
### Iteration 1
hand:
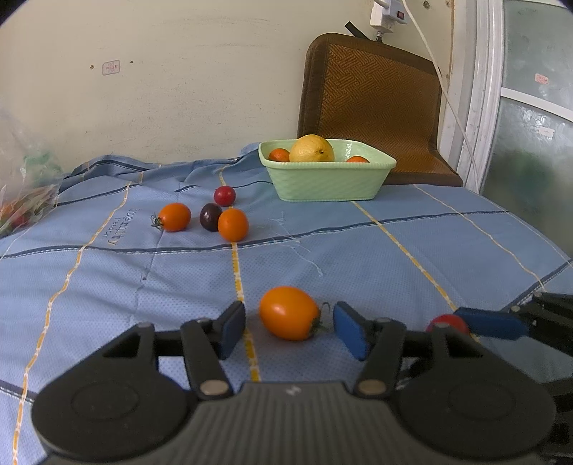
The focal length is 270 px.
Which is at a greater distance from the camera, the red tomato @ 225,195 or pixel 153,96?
Pixel 153,96 is more distant.
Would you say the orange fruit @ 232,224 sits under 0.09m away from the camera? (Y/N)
N
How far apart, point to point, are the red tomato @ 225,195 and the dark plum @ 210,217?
That's roughly 0.061m.
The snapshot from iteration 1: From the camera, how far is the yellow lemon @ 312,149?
I'd estimate 0.350m.
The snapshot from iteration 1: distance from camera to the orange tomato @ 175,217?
That's 0.238m.

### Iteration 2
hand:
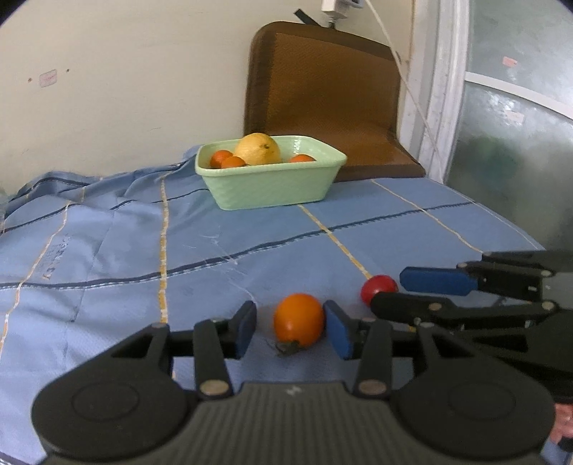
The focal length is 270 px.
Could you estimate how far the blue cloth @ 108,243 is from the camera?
About 0.219m.
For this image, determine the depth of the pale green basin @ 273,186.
About 0.278m from the camera.
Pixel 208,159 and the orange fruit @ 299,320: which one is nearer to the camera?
The closer one is the orange fruit @ 299,320.
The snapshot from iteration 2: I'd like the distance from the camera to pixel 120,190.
About 0.329m from the camera.

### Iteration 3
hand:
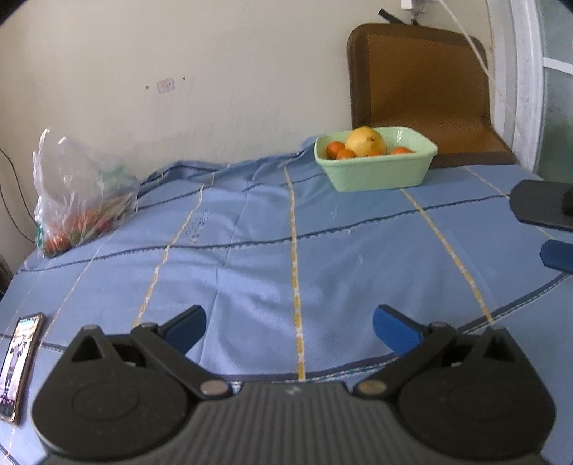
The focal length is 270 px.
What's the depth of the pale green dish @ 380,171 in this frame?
The camera is 0.326m from the pale green dish @ 380,171.
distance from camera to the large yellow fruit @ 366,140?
About 0.369m.
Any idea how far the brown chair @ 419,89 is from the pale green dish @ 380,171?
Around 0.282m, point to point.
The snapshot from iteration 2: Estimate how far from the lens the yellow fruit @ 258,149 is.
Close to 0.319m.
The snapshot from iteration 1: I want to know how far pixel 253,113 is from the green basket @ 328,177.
Roughly 0.234m.
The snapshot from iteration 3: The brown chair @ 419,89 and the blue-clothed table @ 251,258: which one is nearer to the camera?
Going with the blue-clothed table.
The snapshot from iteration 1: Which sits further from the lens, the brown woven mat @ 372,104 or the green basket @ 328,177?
The brown woven mat is further away.
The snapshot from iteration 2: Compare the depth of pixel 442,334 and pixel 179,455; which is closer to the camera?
Pixel 179,455 is closer to the camera.
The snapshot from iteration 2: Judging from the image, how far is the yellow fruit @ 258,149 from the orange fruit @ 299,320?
Just about 0.248m.
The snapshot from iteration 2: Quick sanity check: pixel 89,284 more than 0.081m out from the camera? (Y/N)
Y
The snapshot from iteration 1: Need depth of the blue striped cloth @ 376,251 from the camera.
Maybe 0.238m.
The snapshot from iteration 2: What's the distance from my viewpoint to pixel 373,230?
Around 0.272m.
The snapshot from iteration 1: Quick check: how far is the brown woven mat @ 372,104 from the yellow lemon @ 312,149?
Roughly 0.234m.
